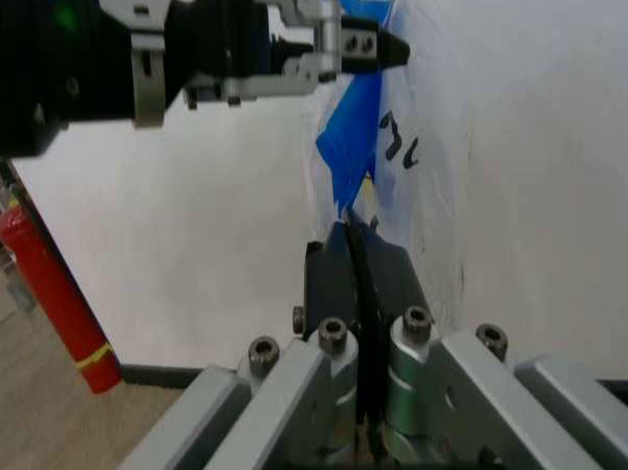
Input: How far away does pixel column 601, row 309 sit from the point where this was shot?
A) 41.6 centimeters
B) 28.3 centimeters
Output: A)
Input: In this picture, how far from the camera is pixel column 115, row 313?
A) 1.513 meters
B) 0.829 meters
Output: B)
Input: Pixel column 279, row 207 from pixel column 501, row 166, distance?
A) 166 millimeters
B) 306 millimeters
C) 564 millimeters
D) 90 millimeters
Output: B)
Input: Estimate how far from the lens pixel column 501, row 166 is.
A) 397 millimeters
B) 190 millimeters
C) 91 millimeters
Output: A)
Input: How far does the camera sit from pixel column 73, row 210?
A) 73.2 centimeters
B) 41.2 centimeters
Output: A)
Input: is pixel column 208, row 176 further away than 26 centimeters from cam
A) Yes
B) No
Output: A)
